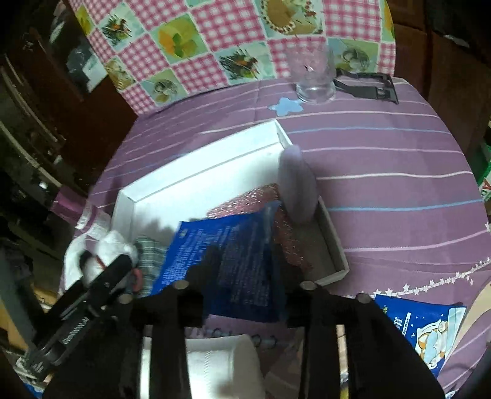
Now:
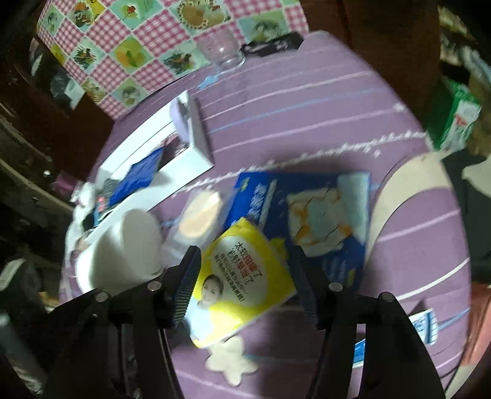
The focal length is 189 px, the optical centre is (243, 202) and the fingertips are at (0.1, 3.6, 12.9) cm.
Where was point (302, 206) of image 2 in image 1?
[425, 338]
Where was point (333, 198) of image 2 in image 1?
[443, 329]
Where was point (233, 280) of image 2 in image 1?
out of view
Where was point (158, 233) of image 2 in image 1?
[256, 356]
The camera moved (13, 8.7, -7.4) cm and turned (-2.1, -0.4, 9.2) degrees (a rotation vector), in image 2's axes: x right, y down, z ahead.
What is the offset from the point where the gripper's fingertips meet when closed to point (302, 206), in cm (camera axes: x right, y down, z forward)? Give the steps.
In image 1: (425, 338)
Lens distortion: too large to triangulate
Depth ≈ 14.5 cm
Right of the camera ≈ 4.7 cm
Down from the camera ≈ 0.3 cm
Offset = (right, down, depth) - fingertips = (4.7, 0.3, 14.5) - (0.1, 3.6, 12.9) = (4.6, -3.3, 1.6) cm
Between the fingers? no
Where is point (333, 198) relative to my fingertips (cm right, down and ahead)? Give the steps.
In image 1: (443, 329)
Lens distortion: too large to triangulate
Depth ≈ 13.6 cm
Right of the camera ≈ 7.1 cm
Down from the camera ≈ -0.3 cm
Offset = (right, down, depth) - fingertips = (7.1, -0.3, 13.6) - (0.1, 3.6, 12.9) = (7.0, -3.9, 0.7) cm
Between the fingers? no
